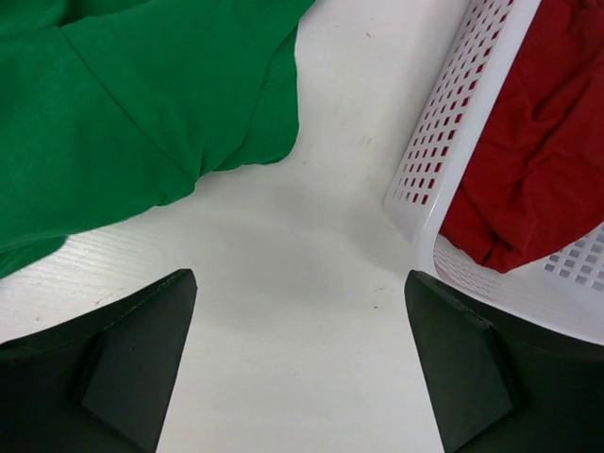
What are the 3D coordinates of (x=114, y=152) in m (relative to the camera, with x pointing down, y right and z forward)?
(-0.034, -0.086, 0.172)

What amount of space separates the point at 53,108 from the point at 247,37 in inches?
4.45

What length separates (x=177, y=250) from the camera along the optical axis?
0.256 meters

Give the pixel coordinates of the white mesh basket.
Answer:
(444,142)

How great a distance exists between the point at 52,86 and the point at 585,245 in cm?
42.0

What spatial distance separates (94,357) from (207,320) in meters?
0.202

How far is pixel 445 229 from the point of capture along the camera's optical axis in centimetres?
30.4

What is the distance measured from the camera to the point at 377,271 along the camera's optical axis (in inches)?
12.41

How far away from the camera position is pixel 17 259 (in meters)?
0.214

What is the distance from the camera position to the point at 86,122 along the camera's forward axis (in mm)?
158

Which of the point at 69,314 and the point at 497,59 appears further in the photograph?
the point at 69,314

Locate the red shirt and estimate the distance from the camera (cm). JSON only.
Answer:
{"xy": [538, 160], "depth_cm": 29.5}

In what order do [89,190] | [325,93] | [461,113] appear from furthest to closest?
[325,93] > [461,113] > [89,190]

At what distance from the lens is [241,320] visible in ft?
0.931

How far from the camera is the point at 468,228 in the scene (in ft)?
0.993

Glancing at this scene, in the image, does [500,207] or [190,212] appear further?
[500,207]

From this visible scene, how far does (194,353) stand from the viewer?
0.278m

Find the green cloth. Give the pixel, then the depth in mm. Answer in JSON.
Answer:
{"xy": [142, 113], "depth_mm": 171}

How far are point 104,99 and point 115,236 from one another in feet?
0.355

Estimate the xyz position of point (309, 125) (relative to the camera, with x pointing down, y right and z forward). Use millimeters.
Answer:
(-71, 7, 266)
